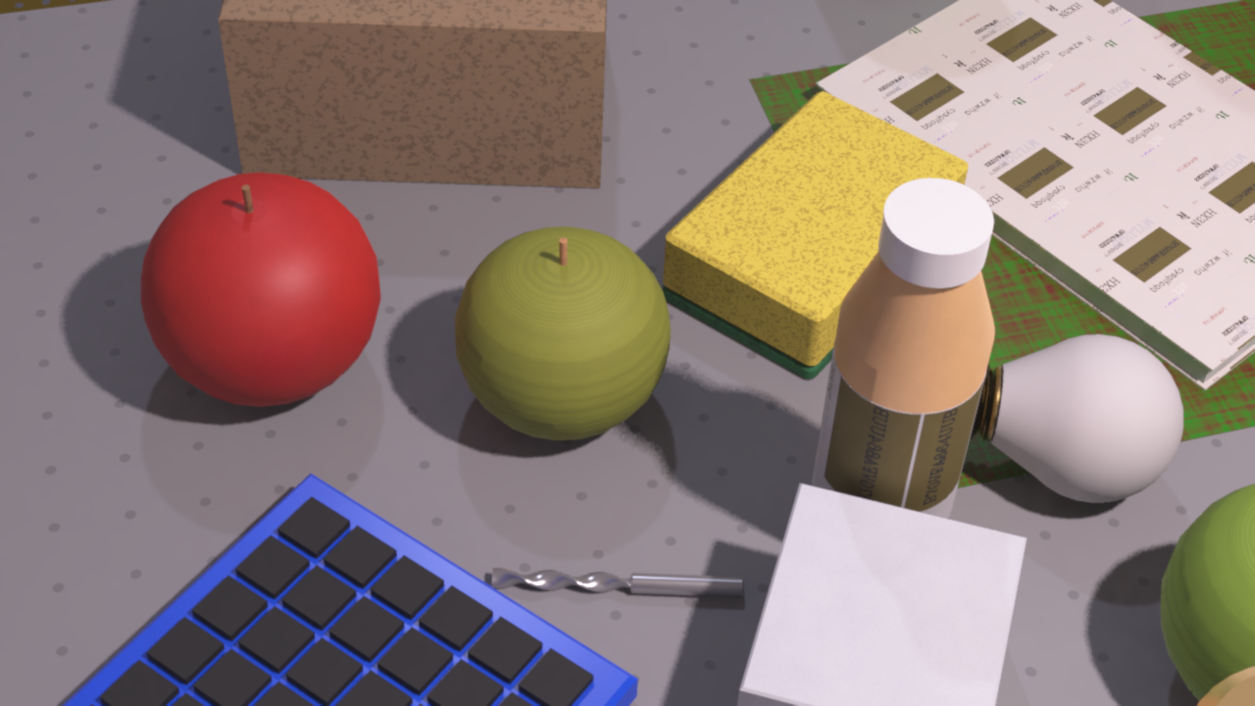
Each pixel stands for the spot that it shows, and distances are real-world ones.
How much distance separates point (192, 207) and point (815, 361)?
8.47 inches

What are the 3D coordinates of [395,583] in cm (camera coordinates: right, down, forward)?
(-7.1, 7.1, 60.3)

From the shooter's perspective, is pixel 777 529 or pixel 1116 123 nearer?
pixel 777 529

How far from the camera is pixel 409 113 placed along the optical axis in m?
0.720

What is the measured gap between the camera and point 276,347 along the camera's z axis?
0.625 metres

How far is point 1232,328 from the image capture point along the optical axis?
693mm

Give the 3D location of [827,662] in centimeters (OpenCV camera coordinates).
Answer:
(5.6, 8.7, 55.2)

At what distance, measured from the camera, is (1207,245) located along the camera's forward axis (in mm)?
720

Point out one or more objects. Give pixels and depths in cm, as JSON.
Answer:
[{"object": "box", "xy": [419, 89], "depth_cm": 71.2}, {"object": "bulb", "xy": [1084, 417], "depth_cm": 61.6}]

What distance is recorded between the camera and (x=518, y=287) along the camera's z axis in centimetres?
62.4

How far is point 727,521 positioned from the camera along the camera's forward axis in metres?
0.644

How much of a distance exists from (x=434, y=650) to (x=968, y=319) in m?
0.185

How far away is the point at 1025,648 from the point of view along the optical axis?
0.614 meters

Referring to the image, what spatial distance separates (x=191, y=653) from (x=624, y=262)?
0.182 meters

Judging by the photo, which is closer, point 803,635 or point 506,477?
point 803,635

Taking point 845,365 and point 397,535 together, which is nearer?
point 845,365

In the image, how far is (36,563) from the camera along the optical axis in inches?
24.59

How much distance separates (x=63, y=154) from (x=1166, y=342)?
0.415 meters
